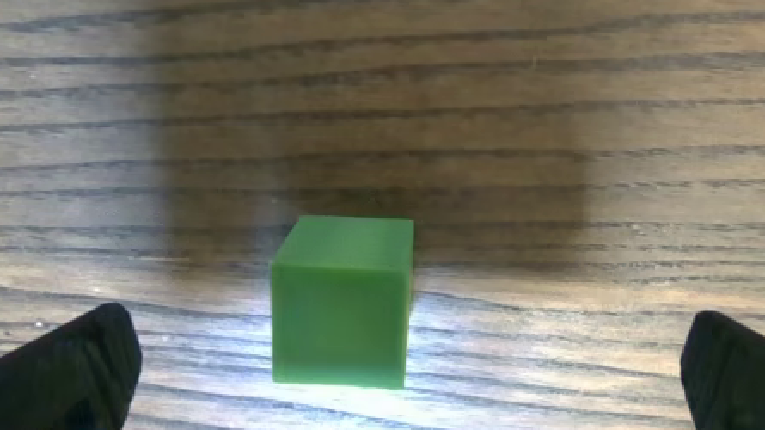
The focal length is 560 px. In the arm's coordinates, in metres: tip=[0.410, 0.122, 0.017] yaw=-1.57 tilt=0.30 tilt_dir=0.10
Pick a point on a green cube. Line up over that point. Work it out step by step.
Green cube: at (342, 265)
Where the gripper would land: (409, 320)
Error right in the image ≈ -0.012 m
Error up in the image ≈ 0.011 m
Image right, in the arm's axes = (cos(yaw), sin(yaw)) = (cos(-1.57), sin(-1.57)) = (0.001, -1.000)
Image up, in the arm's axes = (-sin(yaw), cos(yaw)) = (1.000, 0.001)
Move = error right * image right + error up * image up = -0.012 * (0.001, -1.000) + 0.011 * (1.000, 0.001) = (0.011, 0.012) m
Target = tip + move = (0.410, 0.122) + (0.011, 0.012) = (0.421, 0.134) m
Distance to move = sqrt(0.011^2 + 0.012^2) = 0.016 m
Lined up to begin with (within 0.02 m)? 0.016 < 0.02, so yes
